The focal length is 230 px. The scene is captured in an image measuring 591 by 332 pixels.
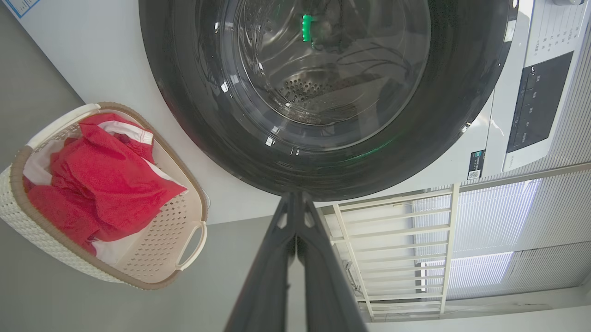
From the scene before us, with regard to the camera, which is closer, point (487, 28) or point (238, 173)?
point (487, 28)

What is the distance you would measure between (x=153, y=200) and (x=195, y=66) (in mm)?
251

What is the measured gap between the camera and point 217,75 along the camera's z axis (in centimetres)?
40.4

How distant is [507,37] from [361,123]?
23.4cm

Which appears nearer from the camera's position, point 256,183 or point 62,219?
point 62,219

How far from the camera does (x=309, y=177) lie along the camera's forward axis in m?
0.482

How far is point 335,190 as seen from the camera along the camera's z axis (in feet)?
1.527

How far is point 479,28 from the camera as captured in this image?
11.30 inches

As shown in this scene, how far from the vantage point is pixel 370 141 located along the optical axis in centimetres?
42.7

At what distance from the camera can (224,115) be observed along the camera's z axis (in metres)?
0.441

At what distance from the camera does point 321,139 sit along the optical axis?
47.4cm

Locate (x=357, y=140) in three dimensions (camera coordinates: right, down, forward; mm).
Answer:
(124, -72, 448)

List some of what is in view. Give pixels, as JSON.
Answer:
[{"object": "drum", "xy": [307, 90]}]

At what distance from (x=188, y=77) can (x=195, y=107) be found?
54 millimetres

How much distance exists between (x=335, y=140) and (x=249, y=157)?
183 millimetres

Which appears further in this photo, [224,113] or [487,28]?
[224,113]

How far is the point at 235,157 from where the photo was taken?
0.462 metres

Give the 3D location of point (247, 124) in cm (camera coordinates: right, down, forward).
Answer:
(-9.7, -10.5, 45.1)
